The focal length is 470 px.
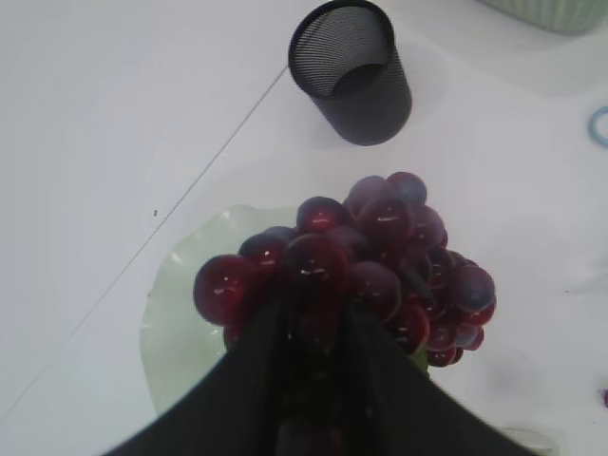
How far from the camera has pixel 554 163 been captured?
1.236ft

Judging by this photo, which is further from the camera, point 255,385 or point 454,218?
point 454,218

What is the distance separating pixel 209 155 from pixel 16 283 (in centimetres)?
28.5

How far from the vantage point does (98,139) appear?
559 mm

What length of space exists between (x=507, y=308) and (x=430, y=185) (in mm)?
117

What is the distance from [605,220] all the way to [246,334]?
352mm

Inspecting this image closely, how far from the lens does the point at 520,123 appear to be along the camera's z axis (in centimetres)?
39.2

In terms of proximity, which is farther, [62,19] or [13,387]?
[62,19]

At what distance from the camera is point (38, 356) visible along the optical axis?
1.715ft

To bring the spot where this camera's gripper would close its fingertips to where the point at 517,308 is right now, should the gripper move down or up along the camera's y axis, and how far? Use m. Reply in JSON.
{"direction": "down", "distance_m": 0.043}

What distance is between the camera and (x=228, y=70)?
51.2cm

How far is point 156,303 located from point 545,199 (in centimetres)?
33.7

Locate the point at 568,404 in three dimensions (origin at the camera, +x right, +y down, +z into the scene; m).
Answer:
(0.191, 0.139, 0.341)

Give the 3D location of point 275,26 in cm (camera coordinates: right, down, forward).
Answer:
(-3.1, -19.9, 50.1)

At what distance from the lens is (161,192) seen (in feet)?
1.675

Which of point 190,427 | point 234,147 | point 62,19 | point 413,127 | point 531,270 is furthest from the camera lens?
point 62,19

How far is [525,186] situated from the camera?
1.250ft

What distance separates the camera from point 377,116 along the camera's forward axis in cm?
38.2

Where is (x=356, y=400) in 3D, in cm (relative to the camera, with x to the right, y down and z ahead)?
(1.1, 3.8, 9.6)

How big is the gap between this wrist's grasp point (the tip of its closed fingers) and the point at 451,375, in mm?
293

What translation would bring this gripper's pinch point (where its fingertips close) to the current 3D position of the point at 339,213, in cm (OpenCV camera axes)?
(0.9, -3.2, 2.4)

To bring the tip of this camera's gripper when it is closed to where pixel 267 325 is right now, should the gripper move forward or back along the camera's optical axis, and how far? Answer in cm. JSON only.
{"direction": "back", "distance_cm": 1.8}

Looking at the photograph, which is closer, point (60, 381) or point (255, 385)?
point (255, 385)

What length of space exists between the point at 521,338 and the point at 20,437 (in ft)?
1.696

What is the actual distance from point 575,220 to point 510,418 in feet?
0.517

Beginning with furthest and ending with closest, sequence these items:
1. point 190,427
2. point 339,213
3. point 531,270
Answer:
point 531,270, point 339,213, point 190,427

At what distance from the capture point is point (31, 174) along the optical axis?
58.6 centimetres
